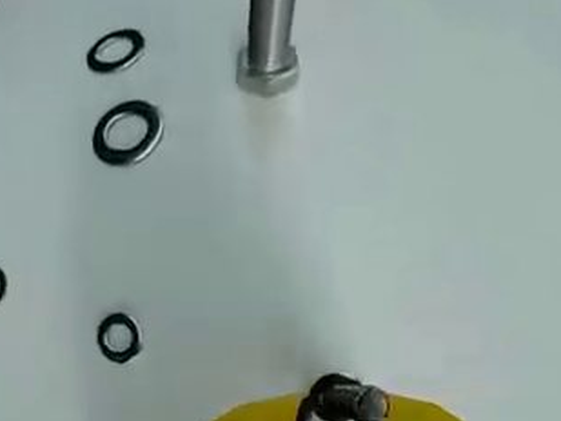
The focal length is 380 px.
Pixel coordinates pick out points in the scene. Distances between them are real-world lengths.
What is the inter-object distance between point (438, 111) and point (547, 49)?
0.151 metres

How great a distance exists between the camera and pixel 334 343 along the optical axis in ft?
0.455

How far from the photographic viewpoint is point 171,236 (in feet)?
0.503

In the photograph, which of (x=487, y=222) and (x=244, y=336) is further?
(x=487, y=222)

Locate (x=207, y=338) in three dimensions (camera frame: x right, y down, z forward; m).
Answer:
(-0.028, 0.048, 0.137)

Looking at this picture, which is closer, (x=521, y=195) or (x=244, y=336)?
(x=244, y=336)

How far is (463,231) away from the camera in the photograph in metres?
0.160

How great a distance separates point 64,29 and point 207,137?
5.74 inches

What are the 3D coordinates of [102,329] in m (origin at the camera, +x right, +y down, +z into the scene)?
(-0.072, 0.046, 0.136)

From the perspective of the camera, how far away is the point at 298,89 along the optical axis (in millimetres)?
188

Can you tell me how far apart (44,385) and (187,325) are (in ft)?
0.232

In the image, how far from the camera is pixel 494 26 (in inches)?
9.10

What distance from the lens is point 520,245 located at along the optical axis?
15.9 centimetres

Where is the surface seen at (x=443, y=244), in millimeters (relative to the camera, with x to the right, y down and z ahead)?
(72, 15, 157)

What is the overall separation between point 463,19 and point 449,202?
15.9cm

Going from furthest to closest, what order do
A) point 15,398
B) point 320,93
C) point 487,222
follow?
point 320,93 → point 487,222 → point 15,398

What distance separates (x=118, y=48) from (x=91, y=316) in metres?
0.150

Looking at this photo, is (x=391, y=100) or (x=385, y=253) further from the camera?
(x=391, y=100)

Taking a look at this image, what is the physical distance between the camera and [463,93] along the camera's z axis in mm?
196

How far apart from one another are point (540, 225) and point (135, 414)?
0.206 metres

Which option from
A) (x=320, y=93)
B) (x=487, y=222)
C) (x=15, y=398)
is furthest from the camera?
(x=320, y=93)

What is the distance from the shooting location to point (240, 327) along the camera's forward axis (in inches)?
5.50

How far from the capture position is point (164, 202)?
0.159m
